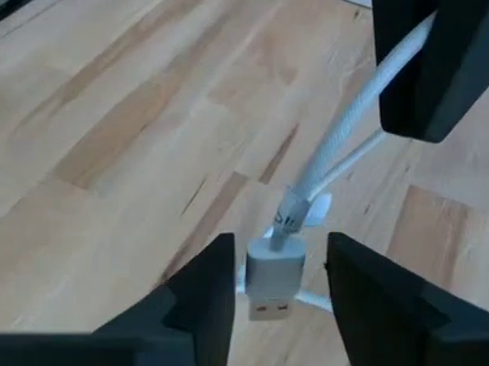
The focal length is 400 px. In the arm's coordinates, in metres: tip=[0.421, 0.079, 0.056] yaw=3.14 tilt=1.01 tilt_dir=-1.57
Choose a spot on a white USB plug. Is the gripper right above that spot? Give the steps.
White USB plug: pixel (274, 272)
Going straight down, the gripper lands at: (285, 251)
Error right in the picture ≈ -0.004 m
Error up in the picture ≈ -0.010 m
Picture right, in the arm's axes = (cos(yaw), sin(yaw)) = (cos(3.14), sin(3.14)) = (-1.000, 0.002)
Picture up, in the arm's axes = (-sin(yaw), cos(yaw)) = (-0.002, -1.000)
Move = error right * picture right + error up * picture up = -0.004 * (-1.000, 0.002) + (-0.010) * (-0.002, -1.000) = (0.004, 0.010) m
Goal = tip + move = (0.421, 0.079) + (0.004, 0.010) = (0.425, 0.089) m
Distance to move = sqrt(0.004^2 + 0.010^2) = 0.011 m
Lined up (within 0.02 m)? 0.011 < 0.02, so yes
